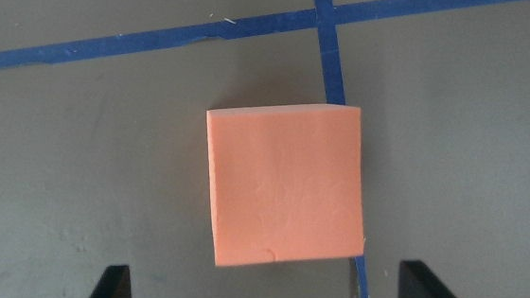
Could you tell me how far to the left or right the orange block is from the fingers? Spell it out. Right: ten millimetres
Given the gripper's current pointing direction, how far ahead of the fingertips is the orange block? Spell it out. Fifteen millimetres
